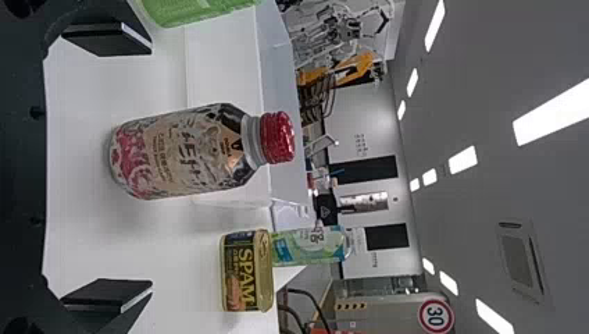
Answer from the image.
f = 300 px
point x=391, y=276 z-depth: 31.6 feet.
point x=454, y=245 z-depth: 19.4 feet.
point x=360, y=276 z-depth: 32.2 feet.
